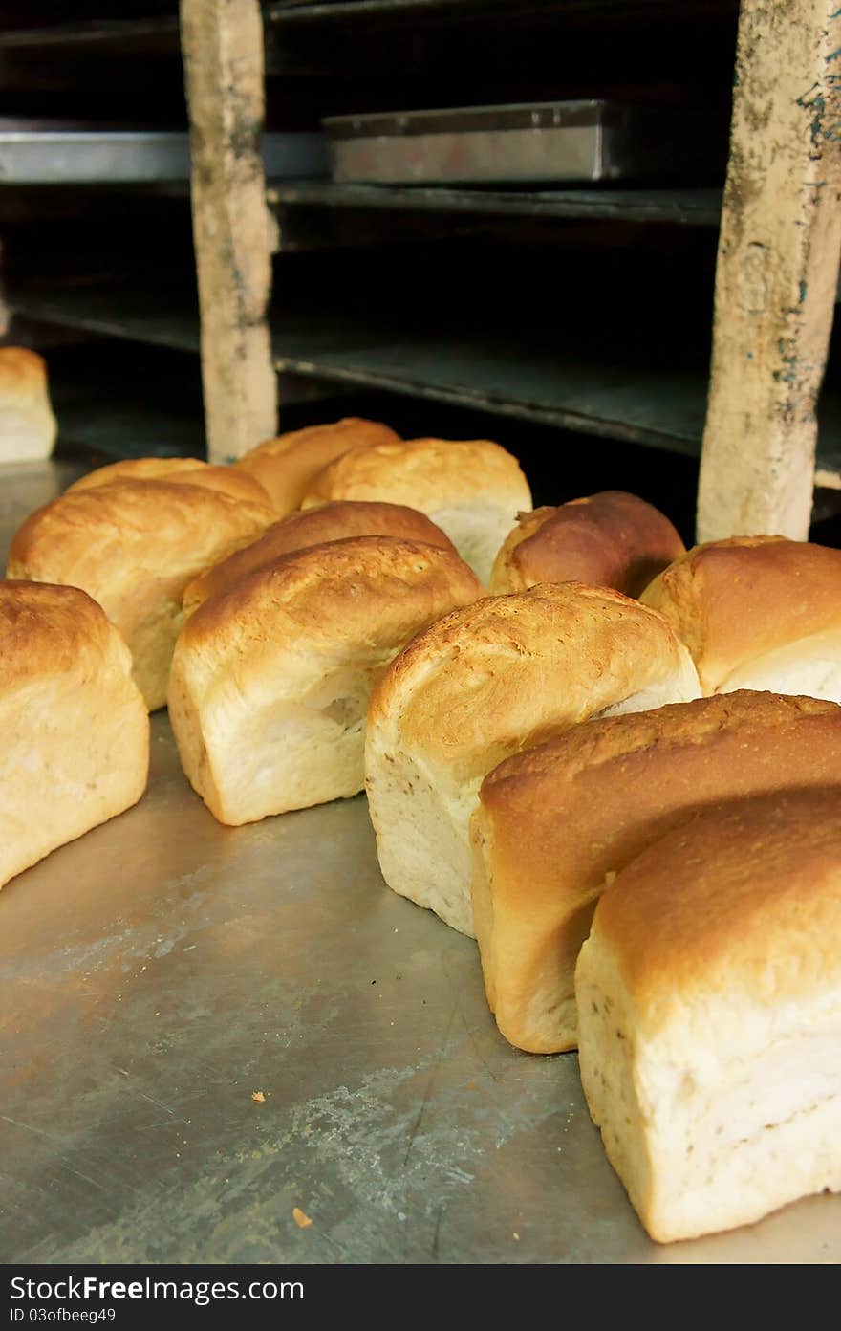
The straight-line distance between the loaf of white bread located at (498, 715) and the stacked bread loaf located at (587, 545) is two hundred one millimetres.
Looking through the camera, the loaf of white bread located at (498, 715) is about eight hundred ninety-four millimetres away.
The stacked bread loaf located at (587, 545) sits one thousand sixty millimetres from the camera.
